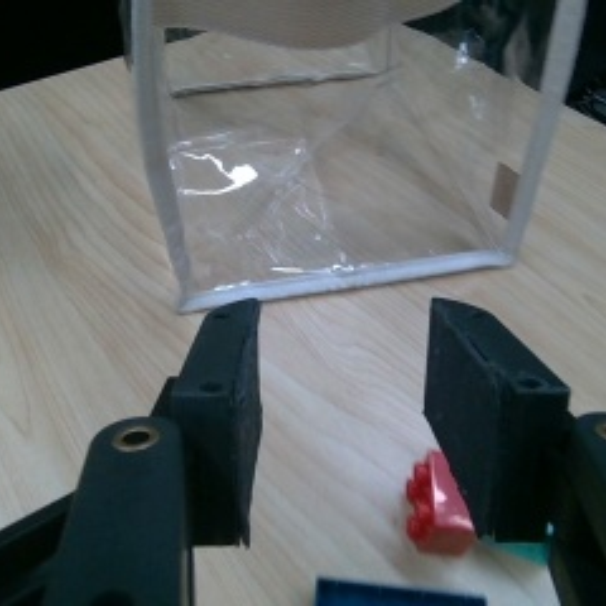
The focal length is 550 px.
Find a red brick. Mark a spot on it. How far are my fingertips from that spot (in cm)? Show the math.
Where the fingertips would meet: at (340, 335), depth ≈ 11.2 cm
Red brick: at (440, 503), depth ≈ 20.7 cm
Forward = object depth − fingertip depth = 20.7 − 11.2 = 9.5 cm
Right of the fingertips ≈ 4.5 cm
Down from the fingertips ≈ 6.9 cm
Total distance = √(forward² + right² + down²) = √(9.5² + 4.5² + 6.9²) = 12.6 cm
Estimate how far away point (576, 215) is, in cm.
37.0
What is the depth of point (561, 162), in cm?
41.1
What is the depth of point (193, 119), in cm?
43.3
